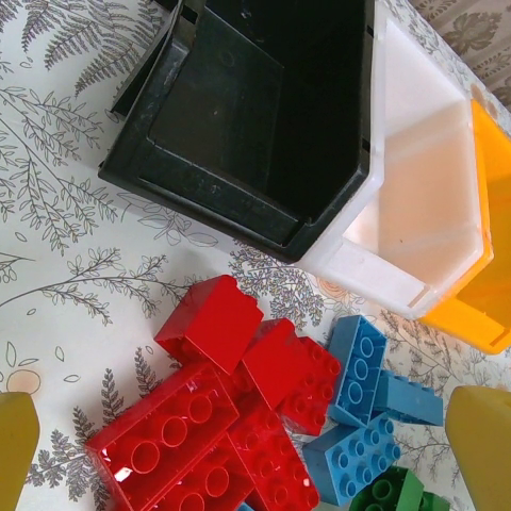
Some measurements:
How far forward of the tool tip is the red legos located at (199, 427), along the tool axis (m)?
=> Approx. 0.068 m.
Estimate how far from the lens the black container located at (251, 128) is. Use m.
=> Approx. 0.285 m.
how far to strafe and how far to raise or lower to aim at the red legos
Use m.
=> Left 0.018 m; down 0.083 m.
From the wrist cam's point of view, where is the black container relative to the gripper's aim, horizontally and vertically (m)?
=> Right 0.010 m; up 0.027 m.
